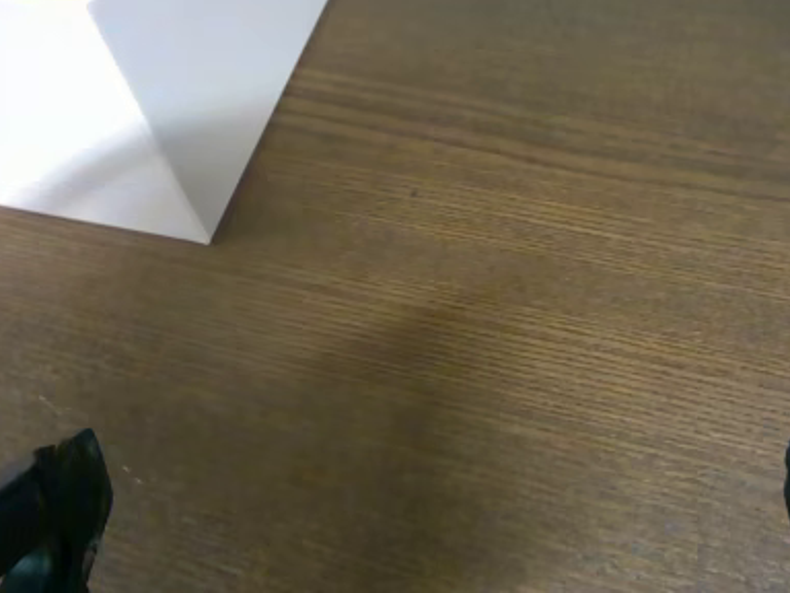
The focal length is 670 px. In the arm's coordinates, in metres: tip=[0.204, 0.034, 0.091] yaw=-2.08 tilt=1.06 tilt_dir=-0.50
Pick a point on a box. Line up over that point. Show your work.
Box: pixel (56, 106)
Spot straight below the gripper: (438, 578)
Gap right in the image ≈ -0.112 m
Gap up in the image ≈ 0.115 m
Image right, in the arm's axes = (cos(yaw), sin(yaw)) = (cos(-2.08), sin(-2.08)) = (-0.487, -0.873)
Image up, in the arm's axes = (-sin(yaw), cos(yaw)) = (0.873, -0.487)
Move = gap right · image right + gap up · image up = -0.112 · (-0.487, -0.873) + 0.115 · (0.873, -0.487) = (0.155, 0.042) m
New position = tip + move = (0.204, 0.034) + (0.155, 0.042) = (0.359, 0.076) m
Length of the move = √(0.155² + 0.042²) = 0.161 m
Lined up to begin with (within 0.02 m)? 0.161 ≥ 0.02, so no
